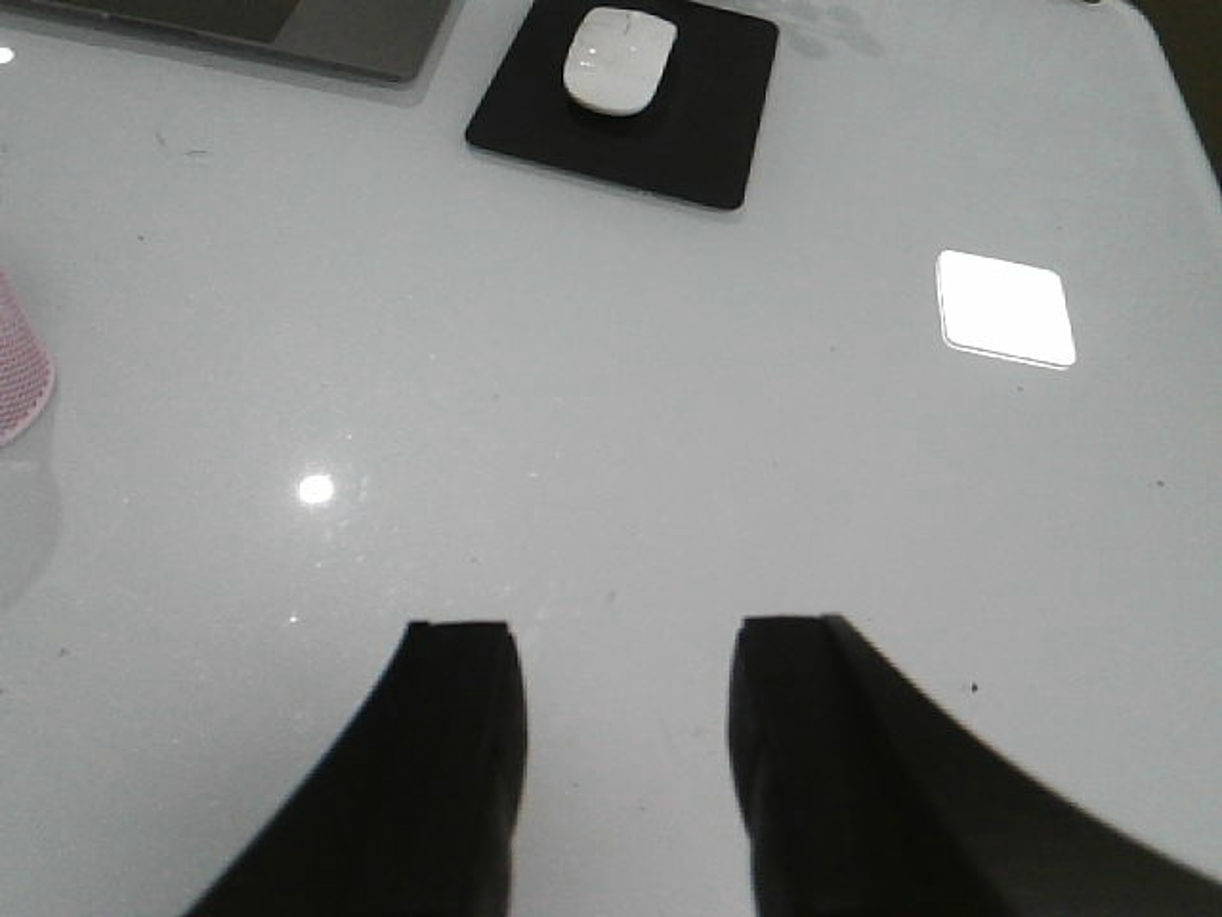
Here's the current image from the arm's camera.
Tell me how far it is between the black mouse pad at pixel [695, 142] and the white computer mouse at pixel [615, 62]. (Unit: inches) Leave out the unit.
2.7
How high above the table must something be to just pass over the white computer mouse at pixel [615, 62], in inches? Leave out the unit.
1.0
